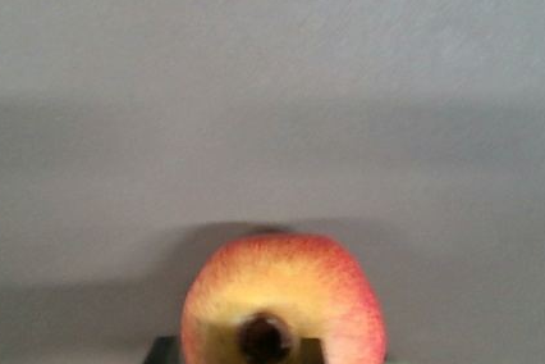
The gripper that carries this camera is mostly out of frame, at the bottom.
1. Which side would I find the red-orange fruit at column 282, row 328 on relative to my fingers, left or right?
right
